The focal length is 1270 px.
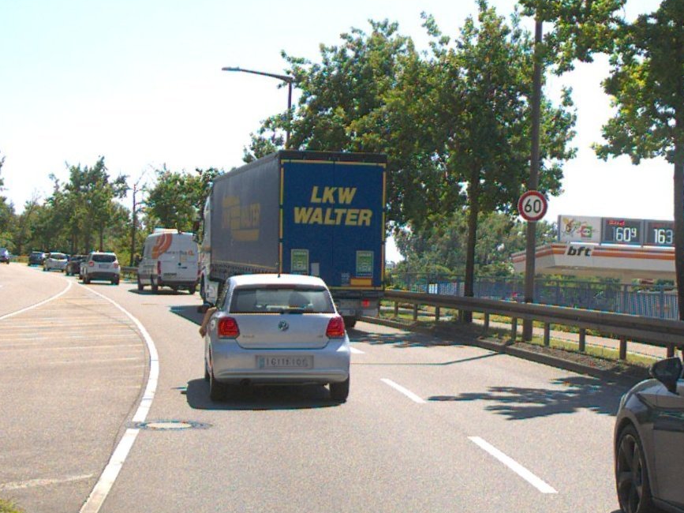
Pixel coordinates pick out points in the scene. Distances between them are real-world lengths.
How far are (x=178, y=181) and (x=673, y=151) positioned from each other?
50902 millimetres

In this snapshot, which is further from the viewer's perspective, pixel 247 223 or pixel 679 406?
pixel 247 223

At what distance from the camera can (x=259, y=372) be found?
1430 centimetres

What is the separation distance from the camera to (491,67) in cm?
2980

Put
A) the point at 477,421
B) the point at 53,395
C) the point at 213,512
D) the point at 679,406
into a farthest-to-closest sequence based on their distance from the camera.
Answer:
the point at 53,395
the point at 477,421
the point at 213,512
the point at 679,406

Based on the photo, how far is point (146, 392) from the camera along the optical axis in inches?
623

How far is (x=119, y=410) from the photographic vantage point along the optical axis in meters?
13.8

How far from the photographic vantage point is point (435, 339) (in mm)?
26958

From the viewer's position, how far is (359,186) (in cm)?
2961

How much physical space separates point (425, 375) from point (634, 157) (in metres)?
5.00

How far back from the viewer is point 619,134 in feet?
60.6

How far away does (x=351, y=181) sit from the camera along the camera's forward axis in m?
29.5

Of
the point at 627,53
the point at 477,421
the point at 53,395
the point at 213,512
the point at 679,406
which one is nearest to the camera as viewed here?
the point at 679,406

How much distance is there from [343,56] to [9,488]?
111ft

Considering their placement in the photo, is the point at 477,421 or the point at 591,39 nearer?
the point at 477,421

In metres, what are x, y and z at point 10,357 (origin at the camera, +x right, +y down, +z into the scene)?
(-5.43, 1.58, 20.95)

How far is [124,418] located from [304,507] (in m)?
5.30

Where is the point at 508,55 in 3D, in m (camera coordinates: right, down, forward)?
(3.93, -4.51, 30.01)

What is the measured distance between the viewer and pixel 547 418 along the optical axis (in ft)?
44.3

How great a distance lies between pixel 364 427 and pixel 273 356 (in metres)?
2.05

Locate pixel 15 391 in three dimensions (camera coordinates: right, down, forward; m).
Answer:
(-4.01, 1.58, 15.70)

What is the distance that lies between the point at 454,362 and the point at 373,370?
7.60 ft

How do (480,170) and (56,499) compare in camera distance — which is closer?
(56,499)
